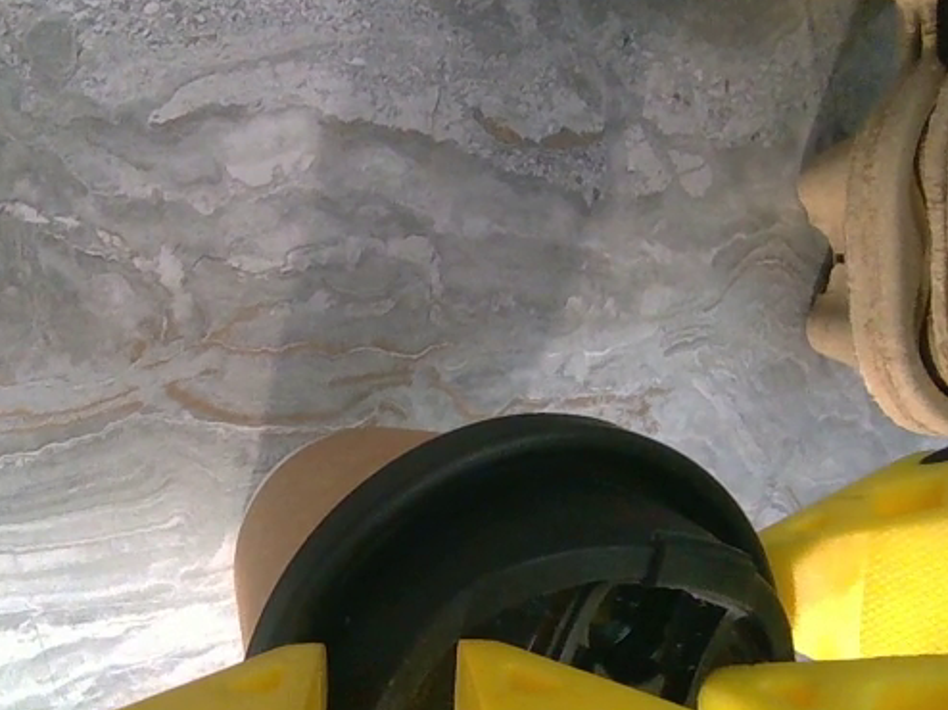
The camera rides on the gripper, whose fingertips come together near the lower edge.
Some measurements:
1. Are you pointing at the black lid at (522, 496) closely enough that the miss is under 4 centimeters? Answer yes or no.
yes
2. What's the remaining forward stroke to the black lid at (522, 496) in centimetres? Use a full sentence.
Along the tool axis, the black lid at (522, 496) sits beyond the tool tip by 1.7 centimeters.
